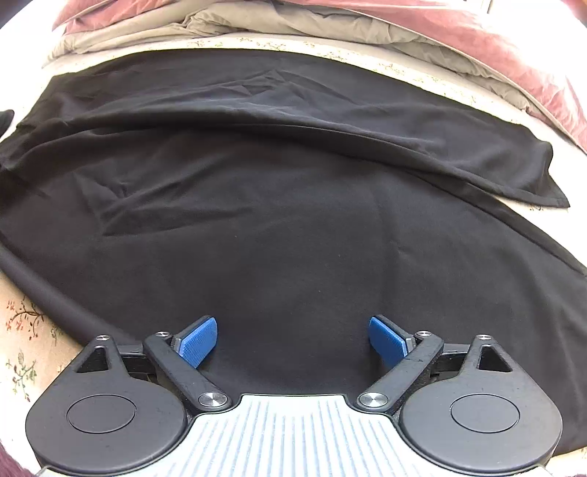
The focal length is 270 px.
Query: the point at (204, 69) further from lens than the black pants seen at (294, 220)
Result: Yes
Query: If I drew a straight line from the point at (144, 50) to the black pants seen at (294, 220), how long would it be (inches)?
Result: 21.5 inches or so.
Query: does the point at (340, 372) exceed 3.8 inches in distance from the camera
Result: Yes
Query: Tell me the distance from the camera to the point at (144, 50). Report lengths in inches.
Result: Somewhere near 15.2 inches.
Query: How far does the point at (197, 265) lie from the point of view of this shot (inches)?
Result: Close to 6.3 inches.
